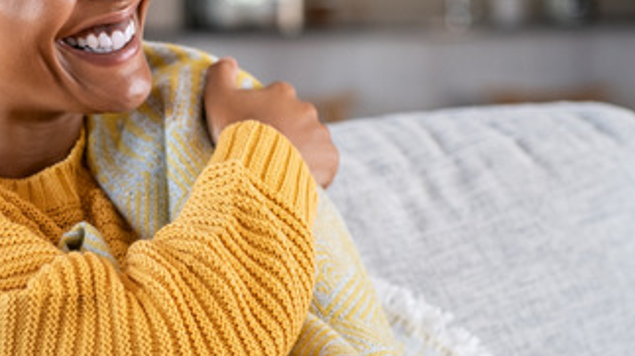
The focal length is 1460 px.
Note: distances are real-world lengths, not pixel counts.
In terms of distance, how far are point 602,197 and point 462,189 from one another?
172 millimetres

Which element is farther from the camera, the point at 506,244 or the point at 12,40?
the point at 506,244

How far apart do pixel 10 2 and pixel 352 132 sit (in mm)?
603

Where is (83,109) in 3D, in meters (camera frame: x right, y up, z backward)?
(-0.21, 0.06, -1.28)

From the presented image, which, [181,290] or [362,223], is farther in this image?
[362,223]

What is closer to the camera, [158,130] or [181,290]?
[181,290]

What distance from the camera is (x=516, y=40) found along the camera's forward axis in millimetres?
6390

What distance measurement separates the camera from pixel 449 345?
1.48 metres

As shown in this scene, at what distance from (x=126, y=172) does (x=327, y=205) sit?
19cm

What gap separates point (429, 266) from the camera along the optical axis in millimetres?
1618

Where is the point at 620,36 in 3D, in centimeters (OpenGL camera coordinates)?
(129, 61, -648)

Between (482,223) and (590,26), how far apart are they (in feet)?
15.9

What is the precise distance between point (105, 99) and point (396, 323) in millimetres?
389

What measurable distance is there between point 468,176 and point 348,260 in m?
0.45

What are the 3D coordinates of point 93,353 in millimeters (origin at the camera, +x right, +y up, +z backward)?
(-166, -130, -1075)

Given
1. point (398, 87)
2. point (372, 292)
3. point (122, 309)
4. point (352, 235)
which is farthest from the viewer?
point (398, 87)

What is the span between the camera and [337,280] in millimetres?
1278

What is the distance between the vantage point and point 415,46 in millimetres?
6319

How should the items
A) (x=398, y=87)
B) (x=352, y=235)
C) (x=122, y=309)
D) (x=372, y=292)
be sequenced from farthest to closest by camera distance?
1. (x=398, y=87)
2. (x=352, y=235)
3. (x=372, y=292)
4. (x=122, y=309)

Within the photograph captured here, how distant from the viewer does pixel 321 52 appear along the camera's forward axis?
624 cm

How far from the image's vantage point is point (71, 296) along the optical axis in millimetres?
1080

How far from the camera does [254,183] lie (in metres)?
1.18

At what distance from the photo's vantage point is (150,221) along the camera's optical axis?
1316 millimetres
